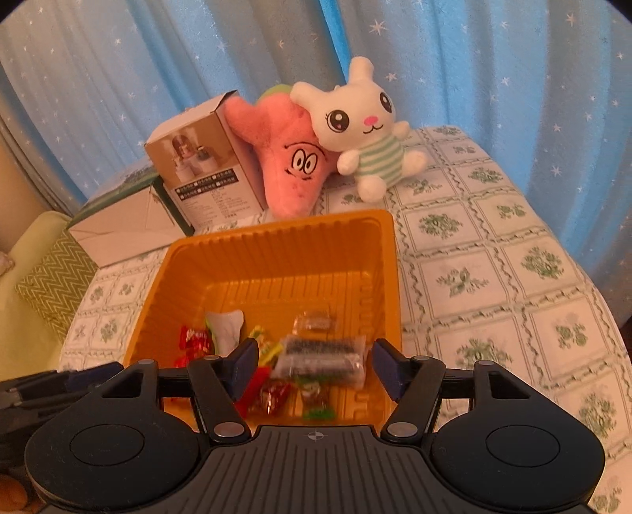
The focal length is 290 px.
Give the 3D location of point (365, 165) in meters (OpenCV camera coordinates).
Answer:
(0.066, -0.141, 0.368)

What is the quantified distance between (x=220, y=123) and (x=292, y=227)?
0.197m

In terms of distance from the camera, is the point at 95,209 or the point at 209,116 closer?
the point at 209,116

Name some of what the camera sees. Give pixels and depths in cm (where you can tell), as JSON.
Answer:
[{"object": "pink star plush", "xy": [288, 158], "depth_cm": 39.6}, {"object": "small clear wrapped sweet", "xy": [316, 322]}, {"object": "white rabbit plush", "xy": [363, 131], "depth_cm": 33.8}, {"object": "yellow-green candy", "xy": [269, 348], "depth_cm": 28.5}, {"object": "green-patterned tablecloth", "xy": [494, 277], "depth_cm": 27.0}]

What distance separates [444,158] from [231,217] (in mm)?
366

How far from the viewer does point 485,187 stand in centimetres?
35.4

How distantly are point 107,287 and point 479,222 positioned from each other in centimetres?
63.4

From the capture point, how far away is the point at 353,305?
302 mm

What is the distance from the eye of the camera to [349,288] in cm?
31.6

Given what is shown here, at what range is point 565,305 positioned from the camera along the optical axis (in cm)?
22.1

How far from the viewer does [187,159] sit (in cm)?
38.8

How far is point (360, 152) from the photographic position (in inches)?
14.16

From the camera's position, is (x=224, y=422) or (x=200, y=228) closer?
(x=224, y=422)

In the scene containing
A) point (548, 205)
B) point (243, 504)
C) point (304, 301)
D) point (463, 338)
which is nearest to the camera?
point (243, 504)

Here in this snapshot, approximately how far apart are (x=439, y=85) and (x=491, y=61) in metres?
0.140

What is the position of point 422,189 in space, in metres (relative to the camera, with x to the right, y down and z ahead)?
(0.152, -0.119, 0.390)

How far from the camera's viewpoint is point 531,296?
24.2cm

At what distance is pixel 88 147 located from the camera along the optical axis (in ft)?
2.607
